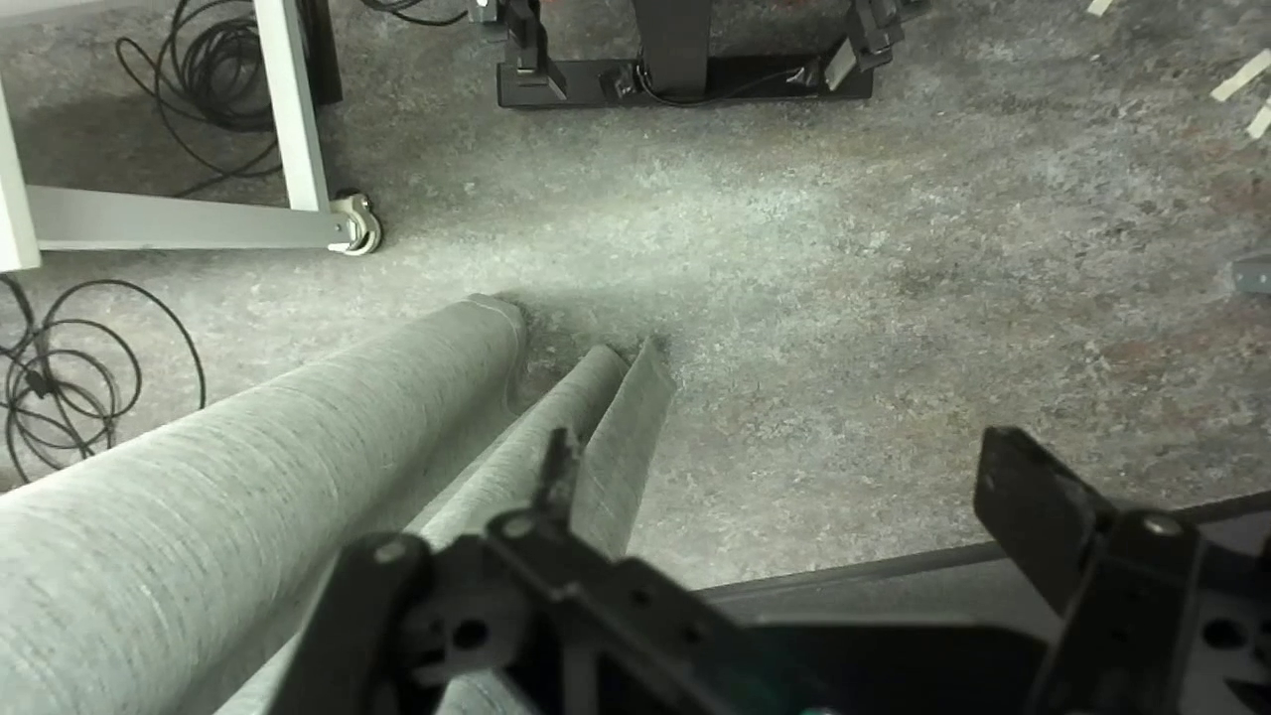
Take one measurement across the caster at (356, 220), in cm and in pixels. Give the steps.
Real size: about 10.6 cm
Edges: (354, 255), (358, 192)
Size in pixels = sqrt((358 - 354)^2 + (255 - 192)^2) = 63 px
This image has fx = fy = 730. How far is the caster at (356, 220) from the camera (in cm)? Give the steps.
Depth = focal length * real size / size in pixels = 730 * 10.6 / 63 = 122.8 cm
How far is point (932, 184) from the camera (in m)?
1.175
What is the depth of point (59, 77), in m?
1.287
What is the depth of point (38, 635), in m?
0.312
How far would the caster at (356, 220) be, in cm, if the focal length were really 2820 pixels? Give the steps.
Depth = focal length * real size / size in pixels = 2820 * 10.6 / 63 = 474.5 cm
